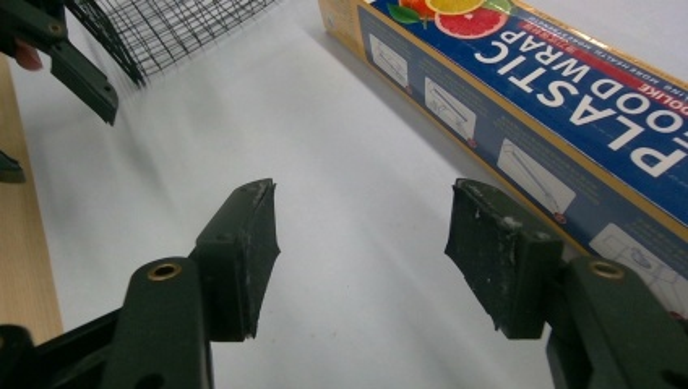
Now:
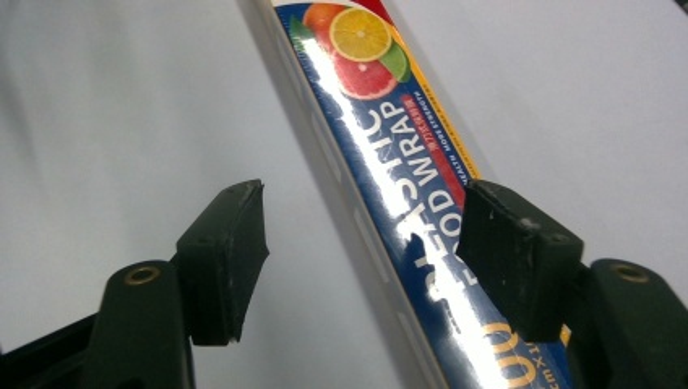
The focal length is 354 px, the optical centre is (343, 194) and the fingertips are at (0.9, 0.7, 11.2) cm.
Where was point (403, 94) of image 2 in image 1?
[518, 22]
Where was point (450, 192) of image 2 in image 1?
[613, 77]
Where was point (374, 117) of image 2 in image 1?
[498, 46]
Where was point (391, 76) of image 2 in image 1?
[500, 13]
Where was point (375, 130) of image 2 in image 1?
[504, 55]
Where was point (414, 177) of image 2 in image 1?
[566, 77]
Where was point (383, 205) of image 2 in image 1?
[547, 106]
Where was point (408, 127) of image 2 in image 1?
[536, 42]
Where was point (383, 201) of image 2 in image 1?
[544, 105]
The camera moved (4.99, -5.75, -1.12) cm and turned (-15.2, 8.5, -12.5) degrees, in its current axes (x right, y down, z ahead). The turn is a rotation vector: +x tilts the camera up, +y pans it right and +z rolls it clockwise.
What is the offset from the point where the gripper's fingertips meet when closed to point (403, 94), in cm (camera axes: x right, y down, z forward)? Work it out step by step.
Same point in image 1: (518, 22)
Lens distortion: small
Without the rotation = (518, 22) rotated by (15.2, -8.5, 12.5) degrees = (525, -51)
Parallax in y = -51 − 94 = -145 px
Pixels from centre = -51 − 194 = -245 px
Depth = (focal length × move down − pixels from centre × move ahead) ÷ parallax = (354 × (-5.75) − (-245) × (-1.12)) ÷ (-145) = (-2035.5 − 274.4) ÷ (-145) = -2309.9 ÷ (-145) = 15.9 cm
Right of the camera = (x − centre x) × depth ÷ focal length = (403 − 343) × 15.9 ÷ 354 = 2.7 cm
Down from the camera = (y − centre y) × depth ÷ focal length = (94 − 194) × 15.9 ÷ 354 = -4.5 cm
Offset = (right, down, depth) − fingertips = (2.7, -4.5, 15.9) − (0.9, 0.7, 11.2) = (1.8, -5.2, 4.7) cm
Is that point where the fingertips would close? no
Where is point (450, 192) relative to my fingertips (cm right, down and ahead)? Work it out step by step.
Same point in image 1: (613, 77)
Lens distortion: small
Without the rotation = (613, 77) rotated by (15.2, -8.5, 12.5) degrees = (588, 40)
Parallax in y = 40 − 192 = -152 px
Pixels from centre = 40 − 194 = -154 px
Depth = (focal length × move down − pixels from centre × move ahead) ÷ parallax = (354 × (-5.75) − (-154) × (-1.12)) ÷ (-152) = (-2035.5 − 172.48) ÷ (-152) = -2207.98 ÷ (-152) = 14.5 cm
Right of the camera = (x − centre x) × depth ÷ focal length = (450 − 343) × 14.5 ÷ 354 = 4.4 cm
Down from the camera = (y − centre y) × depth ÷ focal length = (192 − 194) × 14.5 ÷ 354 = -0.1 cm
Offset = (right, down, depth) − fingertips = (4.4, -0.1, 14.5) − (0.9, 0.7, 11.2) = (3.5, -0.8, 3.3) cm
Is that point where the fingertips would close? no
